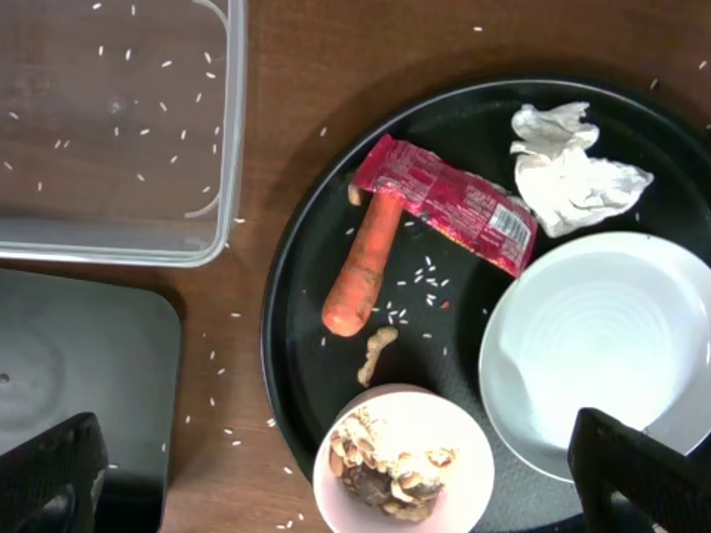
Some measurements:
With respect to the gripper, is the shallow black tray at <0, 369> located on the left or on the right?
The answer is left.
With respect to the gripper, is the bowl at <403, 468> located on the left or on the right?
The answer is right.
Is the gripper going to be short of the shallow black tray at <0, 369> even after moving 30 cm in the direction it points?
No
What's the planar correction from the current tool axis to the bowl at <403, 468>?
Move 4 cm right and 20 cm down.
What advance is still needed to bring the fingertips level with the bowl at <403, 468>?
17 cm.
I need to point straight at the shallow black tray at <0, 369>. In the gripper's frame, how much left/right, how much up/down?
Shift 25 cm left and 15 cm down.
